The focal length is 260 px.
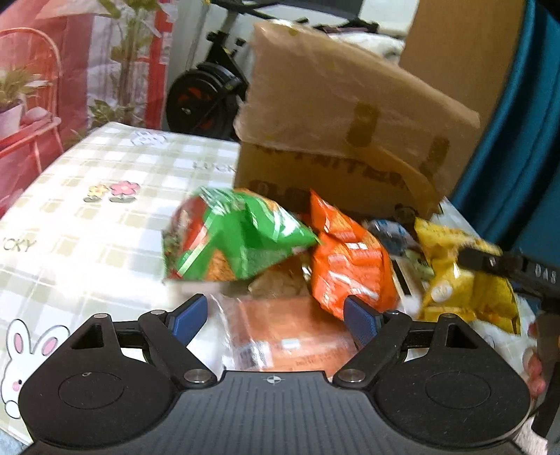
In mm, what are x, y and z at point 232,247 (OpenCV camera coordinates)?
(-31, 10, 200)

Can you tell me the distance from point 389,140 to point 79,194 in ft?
1.299

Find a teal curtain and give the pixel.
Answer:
(518, 140)

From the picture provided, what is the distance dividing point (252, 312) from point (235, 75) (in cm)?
118.5

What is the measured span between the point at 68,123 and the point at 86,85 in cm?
14.3

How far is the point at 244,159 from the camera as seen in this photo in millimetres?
274

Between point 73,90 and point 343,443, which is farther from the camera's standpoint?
point 73,90

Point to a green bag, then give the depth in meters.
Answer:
(238,242), 0.203 meters

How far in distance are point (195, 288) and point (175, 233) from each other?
0.180ft

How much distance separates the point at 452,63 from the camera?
45.6cm

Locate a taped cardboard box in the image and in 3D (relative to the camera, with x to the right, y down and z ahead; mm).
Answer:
(336, 133), at (66, -105, 251)

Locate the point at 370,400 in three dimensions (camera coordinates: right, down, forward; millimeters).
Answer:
(23, 39, 49)

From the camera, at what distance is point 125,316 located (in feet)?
0.624

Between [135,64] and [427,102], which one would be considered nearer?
[427,102]

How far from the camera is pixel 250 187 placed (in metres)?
0.298

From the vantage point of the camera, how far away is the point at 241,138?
0.845 feet

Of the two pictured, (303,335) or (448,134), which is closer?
(303,335)

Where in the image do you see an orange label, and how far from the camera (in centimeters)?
(291, 340), 17.1 centimeters

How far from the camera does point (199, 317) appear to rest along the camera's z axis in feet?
0.387

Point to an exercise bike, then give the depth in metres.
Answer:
(207, 91), 1.100 metres

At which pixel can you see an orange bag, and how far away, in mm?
(347, 259), 213 mm

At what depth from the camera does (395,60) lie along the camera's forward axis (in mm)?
669

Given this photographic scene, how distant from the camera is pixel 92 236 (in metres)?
0.242
